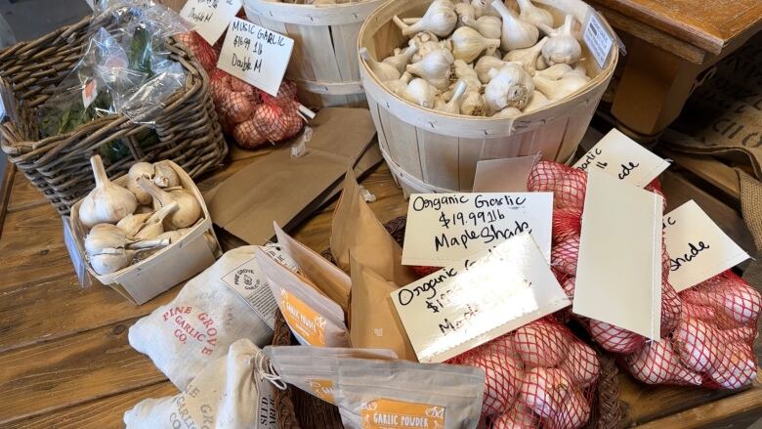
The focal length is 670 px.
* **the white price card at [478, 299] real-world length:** 11.3 cm
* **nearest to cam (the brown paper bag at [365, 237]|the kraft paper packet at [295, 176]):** The brown paper bag
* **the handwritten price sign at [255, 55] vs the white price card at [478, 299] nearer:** The white price card
